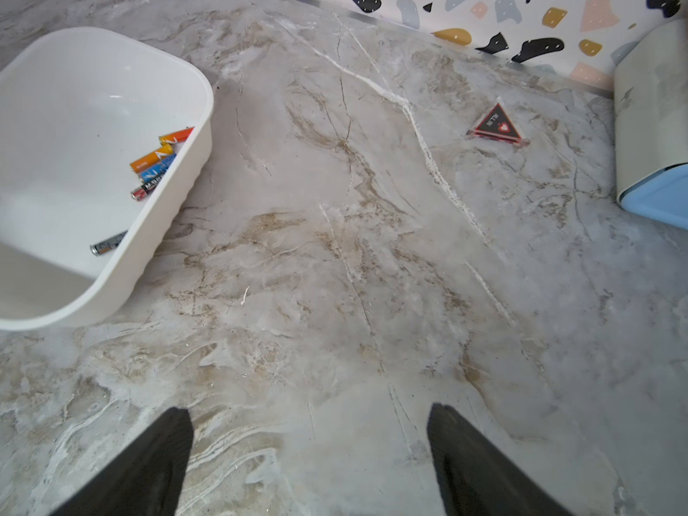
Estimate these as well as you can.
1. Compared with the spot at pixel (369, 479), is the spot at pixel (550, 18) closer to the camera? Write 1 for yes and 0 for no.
0
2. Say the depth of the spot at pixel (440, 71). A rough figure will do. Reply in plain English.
Around 39 centimetres.
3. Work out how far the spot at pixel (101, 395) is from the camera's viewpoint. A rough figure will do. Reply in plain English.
Roughly 22 centimetres from the viewpoint.
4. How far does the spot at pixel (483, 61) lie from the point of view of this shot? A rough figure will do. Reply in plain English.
Approximately 41 centimetres.
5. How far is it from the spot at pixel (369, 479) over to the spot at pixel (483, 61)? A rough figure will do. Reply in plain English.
It comes to 47 centimetres.
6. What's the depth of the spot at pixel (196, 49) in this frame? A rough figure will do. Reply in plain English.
Depth: 36 centimetres.
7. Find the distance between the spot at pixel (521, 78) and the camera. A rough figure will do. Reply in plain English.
I'd estimate 40 centimetres.
